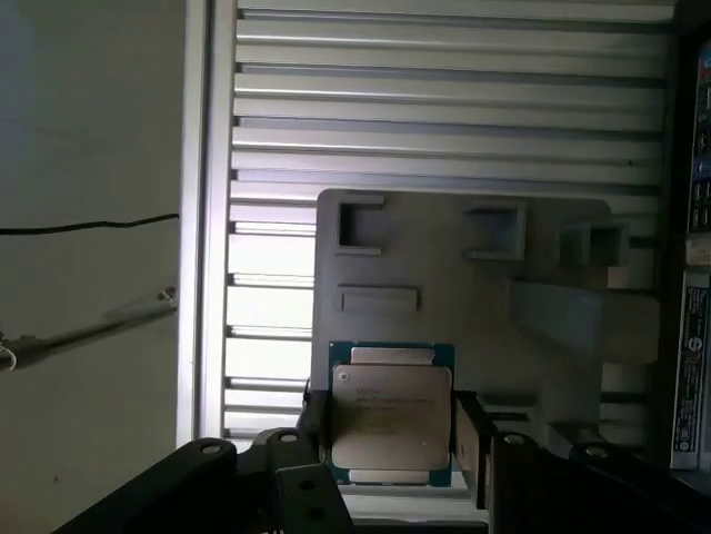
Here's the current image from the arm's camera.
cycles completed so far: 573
What's the camera's distance to the cpu at (390,409) (millimetres)? Format: JSON Answer: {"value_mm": 156}
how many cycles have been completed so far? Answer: 573 cycles have been completed so far.
The surface at (201,381) is how far from the camera (millimetres)? Format: JSON Answer: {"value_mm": 339}
Estimate the camera's range to the surface at (330,259). Use millimetres. Format: JSON Answer: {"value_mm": 324}
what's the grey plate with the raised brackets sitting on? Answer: it's sitting on a slatted silver metal surface.
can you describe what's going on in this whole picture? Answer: a black gripper is holding a cpu with a silver lid and a blue-green edge. behind it there's a grey plate with raised brackets on a slatted metal surface. a plain grey area with a black cable and a metal rod is on the left, and some labelled hardware is partly visible on the right.
Estimate how far from the lens the surface at (234,184) is. Use millimetres. Format: JSON Answer: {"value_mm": 330}
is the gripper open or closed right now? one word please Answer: closed
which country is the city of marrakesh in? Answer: marrakesh is in morocco.
